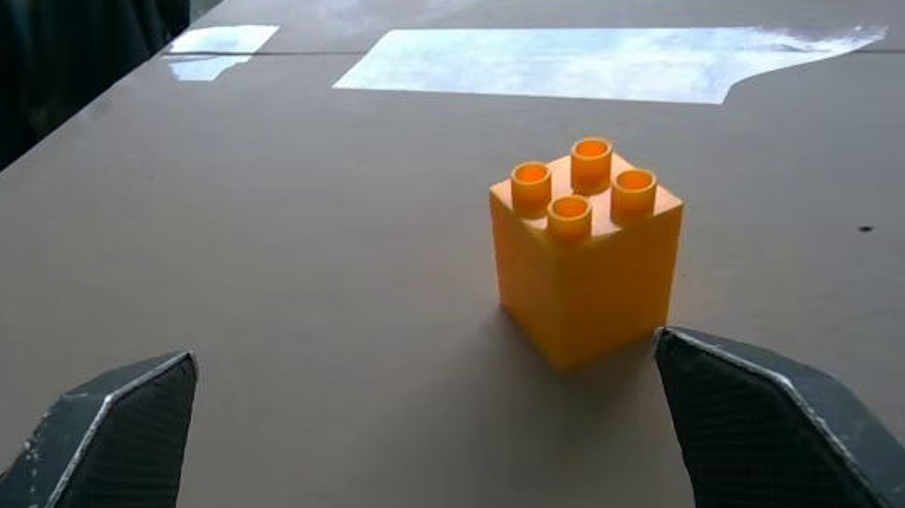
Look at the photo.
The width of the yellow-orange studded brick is 2.1 in.
